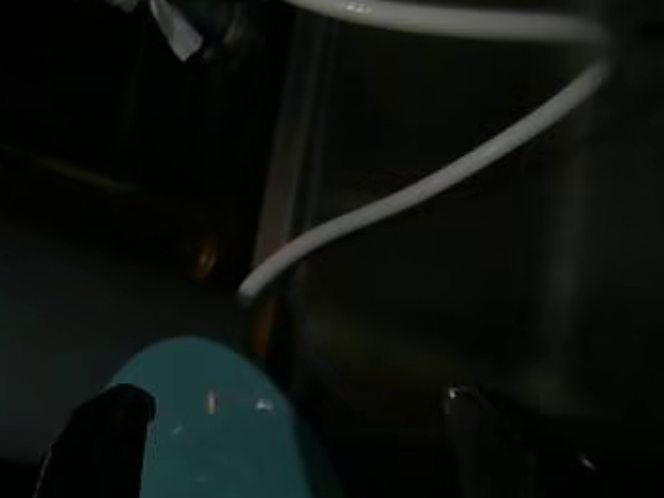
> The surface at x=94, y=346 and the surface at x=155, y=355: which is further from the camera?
the surface at x=94, y=346
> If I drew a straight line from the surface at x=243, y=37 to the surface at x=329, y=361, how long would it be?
about 230 mm
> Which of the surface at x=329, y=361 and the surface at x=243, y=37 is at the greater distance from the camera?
the surface at x=243, y=37
